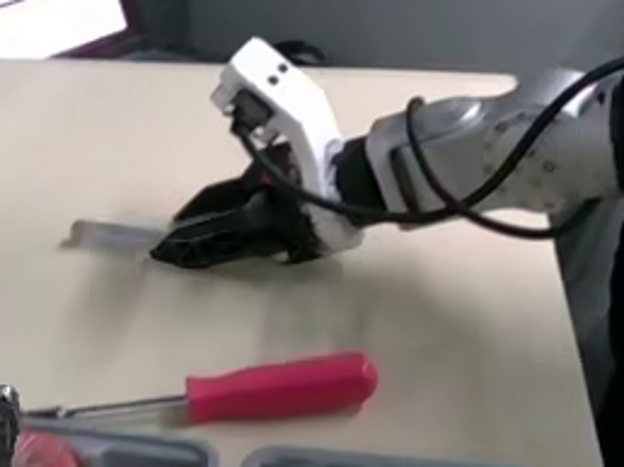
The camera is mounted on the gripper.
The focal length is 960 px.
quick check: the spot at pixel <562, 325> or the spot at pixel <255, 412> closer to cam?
the spot at pixel <255, 412>
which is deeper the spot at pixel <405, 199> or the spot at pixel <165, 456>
the spot at pixel <405, 199>
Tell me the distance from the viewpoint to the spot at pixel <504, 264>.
536 mm
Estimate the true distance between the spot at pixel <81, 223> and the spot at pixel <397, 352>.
216 mm
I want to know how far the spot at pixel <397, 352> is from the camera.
462 mm
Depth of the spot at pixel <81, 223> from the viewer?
566 mm
